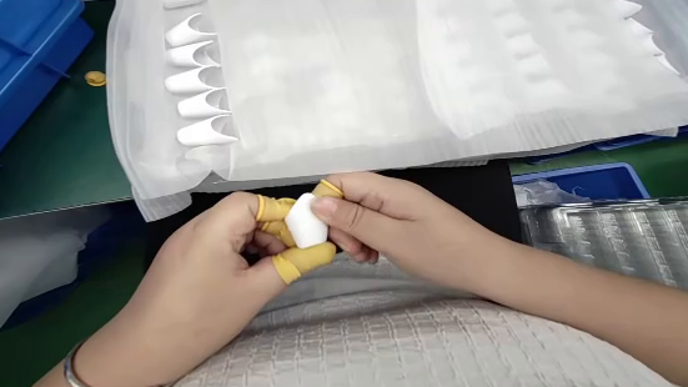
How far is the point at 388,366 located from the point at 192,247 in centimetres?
12.0

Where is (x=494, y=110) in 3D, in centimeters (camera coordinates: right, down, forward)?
(11.0, -8.1, 27.8)

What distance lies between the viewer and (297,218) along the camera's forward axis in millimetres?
247

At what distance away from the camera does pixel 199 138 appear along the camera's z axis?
0.872 feet

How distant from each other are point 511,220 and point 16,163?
1.754 feet

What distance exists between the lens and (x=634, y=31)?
12.22 inches

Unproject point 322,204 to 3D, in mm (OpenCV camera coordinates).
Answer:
(-13, 6, 243)

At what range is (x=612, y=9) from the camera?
0.309 meters

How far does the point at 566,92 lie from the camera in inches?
11.61

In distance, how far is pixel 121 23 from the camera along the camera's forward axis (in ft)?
0.786

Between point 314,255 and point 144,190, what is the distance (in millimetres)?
120

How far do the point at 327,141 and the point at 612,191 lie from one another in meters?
1.028

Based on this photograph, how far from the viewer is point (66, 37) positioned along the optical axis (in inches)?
12.60

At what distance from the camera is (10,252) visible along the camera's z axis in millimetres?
737

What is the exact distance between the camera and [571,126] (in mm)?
277

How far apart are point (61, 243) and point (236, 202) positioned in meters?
0.684

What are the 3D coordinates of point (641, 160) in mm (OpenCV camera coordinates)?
(1015, -160, 1375)
